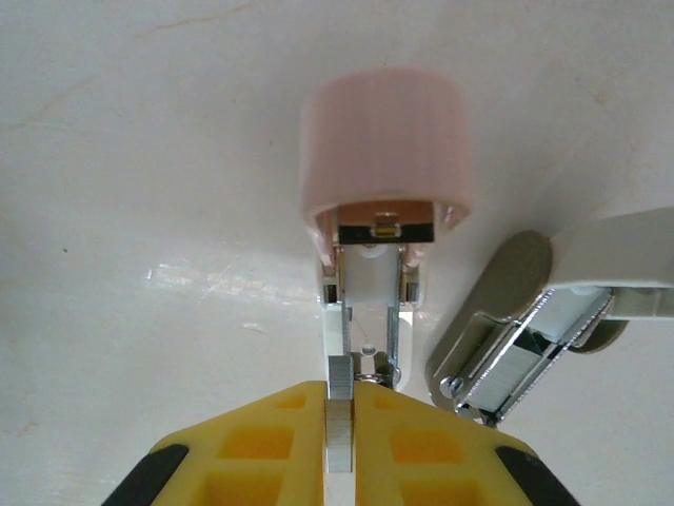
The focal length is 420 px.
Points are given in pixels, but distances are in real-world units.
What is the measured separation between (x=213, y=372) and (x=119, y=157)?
0.245 ft

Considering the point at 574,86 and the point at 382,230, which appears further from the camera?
the point at 574,86

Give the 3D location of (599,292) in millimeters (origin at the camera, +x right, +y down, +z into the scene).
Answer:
(66, 10, 102)

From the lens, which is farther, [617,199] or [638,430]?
[638,430]

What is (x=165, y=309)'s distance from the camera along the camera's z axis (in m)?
0.132

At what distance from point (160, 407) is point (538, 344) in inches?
4.99

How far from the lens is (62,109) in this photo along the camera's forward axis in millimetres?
109

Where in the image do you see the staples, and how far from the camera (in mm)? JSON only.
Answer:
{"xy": [338, 422], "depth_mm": 86}

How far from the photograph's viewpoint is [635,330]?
0.429 ft

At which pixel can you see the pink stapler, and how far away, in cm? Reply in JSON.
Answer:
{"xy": [381, 142], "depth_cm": 4.6}

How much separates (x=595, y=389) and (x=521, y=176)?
0.268 feet

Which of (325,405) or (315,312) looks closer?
(325,405)

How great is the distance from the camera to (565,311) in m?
0.106

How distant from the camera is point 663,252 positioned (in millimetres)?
71

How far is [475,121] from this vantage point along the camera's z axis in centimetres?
10.8

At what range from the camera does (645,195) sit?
0.114 metres

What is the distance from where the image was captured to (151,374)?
14.2 cm

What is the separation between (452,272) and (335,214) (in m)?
0.057

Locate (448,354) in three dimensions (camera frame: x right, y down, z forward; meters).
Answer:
(0.035, 0.031, 0.127)
